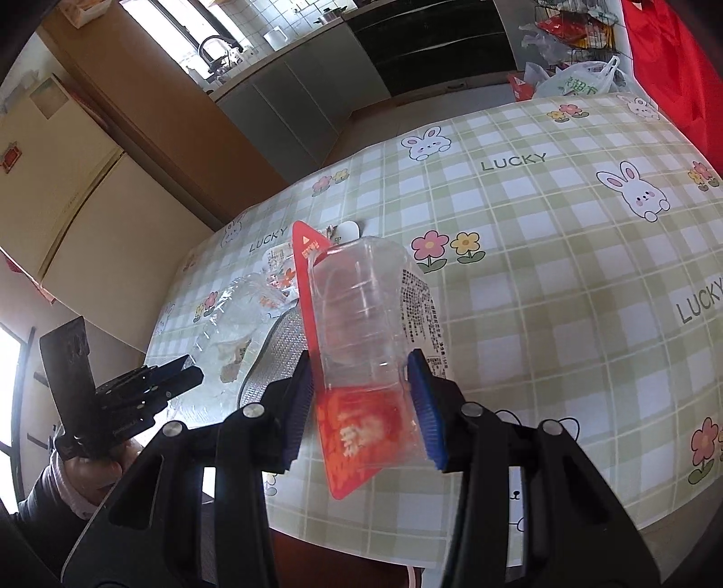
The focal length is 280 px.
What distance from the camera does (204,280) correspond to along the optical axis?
0.541 m

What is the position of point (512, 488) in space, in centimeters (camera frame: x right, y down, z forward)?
(10.8, 14.3, 14.0)

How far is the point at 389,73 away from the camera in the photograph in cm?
145.3

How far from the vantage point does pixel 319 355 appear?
0.121 meters

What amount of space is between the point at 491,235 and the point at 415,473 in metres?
0.231

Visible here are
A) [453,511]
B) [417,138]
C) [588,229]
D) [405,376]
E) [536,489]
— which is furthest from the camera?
[417,138]

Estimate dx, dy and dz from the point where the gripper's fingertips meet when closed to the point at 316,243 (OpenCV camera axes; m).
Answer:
(-0.025, -0.060, 0.010)

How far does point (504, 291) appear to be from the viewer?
22.3 cm

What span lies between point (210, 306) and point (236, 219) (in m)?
0.254

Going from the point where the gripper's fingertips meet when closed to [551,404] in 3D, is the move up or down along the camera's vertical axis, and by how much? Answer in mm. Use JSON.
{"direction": "down", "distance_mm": 48}

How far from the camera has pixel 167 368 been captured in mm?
223

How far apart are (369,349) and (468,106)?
1694 mm

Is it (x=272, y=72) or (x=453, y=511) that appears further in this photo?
(x=272, y=72)

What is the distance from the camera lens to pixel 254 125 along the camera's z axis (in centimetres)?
102.7

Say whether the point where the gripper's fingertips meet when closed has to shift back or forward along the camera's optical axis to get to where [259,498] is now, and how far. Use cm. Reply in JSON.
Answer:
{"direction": "back", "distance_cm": 8.3}

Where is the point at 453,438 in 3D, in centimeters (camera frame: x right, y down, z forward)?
(2.6, 4.3, 6.9)

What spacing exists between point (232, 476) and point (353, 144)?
1.803 m

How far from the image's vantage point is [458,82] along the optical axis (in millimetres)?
1380

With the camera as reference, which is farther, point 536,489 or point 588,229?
point 588,229

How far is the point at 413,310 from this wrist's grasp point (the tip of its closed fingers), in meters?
0.037

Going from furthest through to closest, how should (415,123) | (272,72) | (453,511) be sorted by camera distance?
(415,123) > (272,72) > (453,511)

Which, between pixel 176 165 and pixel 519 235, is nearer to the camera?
pixel 519 235

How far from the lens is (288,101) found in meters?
1.205

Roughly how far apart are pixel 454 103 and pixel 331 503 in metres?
1.859

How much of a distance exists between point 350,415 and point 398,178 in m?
0.347

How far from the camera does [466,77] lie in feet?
4.395

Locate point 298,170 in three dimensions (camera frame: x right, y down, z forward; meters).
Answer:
(-0.319, -0.602, 1.292)
